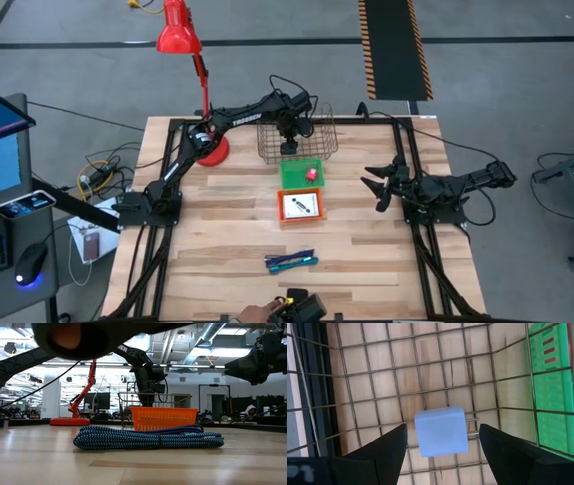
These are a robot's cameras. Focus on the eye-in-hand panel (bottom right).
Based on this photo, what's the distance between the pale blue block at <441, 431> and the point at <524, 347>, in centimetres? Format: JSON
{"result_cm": 12.4}
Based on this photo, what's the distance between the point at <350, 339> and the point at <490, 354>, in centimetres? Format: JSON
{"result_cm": 14.5}
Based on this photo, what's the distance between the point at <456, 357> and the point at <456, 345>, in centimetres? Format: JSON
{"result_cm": 1.1}
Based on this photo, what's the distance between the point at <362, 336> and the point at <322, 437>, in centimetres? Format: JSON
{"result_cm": 10.9}
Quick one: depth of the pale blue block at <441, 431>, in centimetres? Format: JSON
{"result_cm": 12.8}
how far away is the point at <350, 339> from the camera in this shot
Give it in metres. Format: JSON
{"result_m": 0.148}
